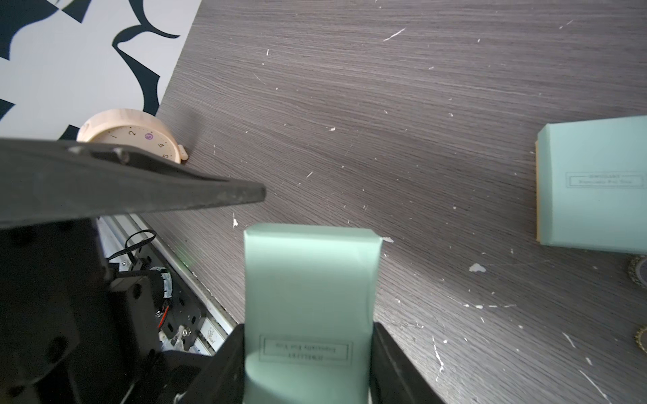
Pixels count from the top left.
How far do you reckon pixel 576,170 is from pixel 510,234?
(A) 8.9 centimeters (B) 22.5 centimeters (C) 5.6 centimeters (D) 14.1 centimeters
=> C
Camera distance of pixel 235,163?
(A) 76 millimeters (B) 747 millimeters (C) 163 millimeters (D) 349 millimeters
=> D
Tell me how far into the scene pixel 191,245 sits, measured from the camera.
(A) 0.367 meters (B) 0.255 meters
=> A
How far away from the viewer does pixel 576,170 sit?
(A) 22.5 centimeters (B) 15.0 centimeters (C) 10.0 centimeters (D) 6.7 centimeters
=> B
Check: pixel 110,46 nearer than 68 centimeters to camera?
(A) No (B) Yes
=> B
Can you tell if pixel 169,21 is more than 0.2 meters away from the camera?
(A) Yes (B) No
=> A
